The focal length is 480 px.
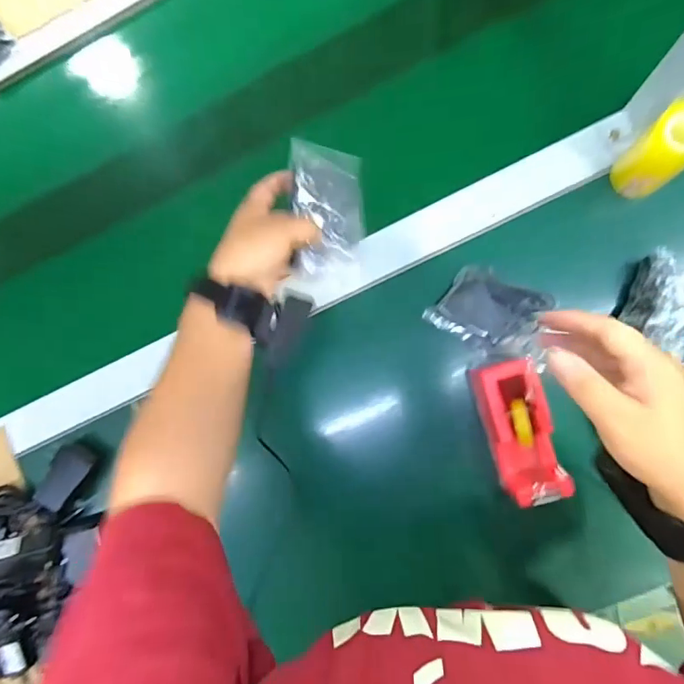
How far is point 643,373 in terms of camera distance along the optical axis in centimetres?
27.3

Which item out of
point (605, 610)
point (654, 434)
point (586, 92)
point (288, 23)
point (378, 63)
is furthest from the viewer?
point (288, 23)

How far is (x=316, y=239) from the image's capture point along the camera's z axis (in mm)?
414

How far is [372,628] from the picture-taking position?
0.272 metres

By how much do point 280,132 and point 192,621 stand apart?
0.529 meters

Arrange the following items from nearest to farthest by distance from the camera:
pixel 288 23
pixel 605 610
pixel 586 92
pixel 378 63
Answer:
pixel 605 610 < pixel 586 92 < pixel 378 63 < pixel 288 23

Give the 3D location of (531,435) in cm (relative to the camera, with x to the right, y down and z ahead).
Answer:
(17.1, 8.5, 43.1)

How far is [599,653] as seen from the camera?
9.69 inches

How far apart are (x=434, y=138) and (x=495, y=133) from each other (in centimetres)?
7.1

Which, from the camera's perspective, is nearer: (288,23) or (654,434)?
(654,434)

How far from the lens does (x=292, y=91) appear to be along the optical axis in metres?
0.562

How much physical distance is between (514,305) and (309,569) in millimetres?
522

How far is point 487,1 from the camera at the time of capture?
0.508 m

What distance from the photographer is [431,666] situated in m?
0.243

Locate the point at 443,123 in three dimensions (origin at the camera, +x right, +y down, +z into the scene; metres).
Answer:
(0.122, -0.261, 0.570)

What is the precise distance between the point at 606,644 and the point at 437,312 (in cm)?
31.6

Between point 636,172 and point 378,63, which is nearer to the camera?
point 636,172

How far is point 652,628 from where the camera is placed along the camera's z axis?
1.335 ft

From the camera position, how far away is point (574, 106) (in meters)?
0.501

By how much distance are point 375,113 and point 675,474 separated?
0.491 m

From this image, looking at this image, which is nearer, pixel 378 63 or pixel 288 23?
pixel 378 63

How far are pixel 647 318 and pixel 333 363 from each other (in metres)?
0.458

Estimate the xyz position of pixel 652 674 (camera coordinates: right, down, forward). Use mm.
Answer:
(156, 167, 239)
